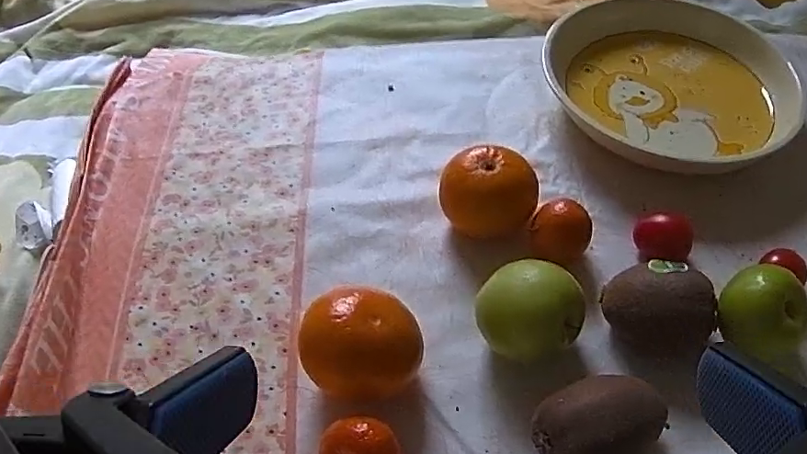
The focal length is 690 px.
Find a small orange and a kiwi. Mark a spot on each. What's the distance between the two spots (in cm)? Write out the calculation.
Small orange: at (361, 344), depth ~ 31.3 cm
Kiwi: at (658, 306), depth ~ 34.2 cm
Offset in the image plane ~ 14.8 cm
Depth offset = 34.2 - 31.3 = 2.9 cm
Total distance = sqrt(offset in the image plane**2 + depth offset**2) = sqrt(14.8**2 + 2.9**2) = 15.1 cm
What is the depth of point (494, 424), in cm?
33.6
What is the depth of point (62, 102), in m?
0.81
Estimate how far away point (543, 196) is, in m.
0.44
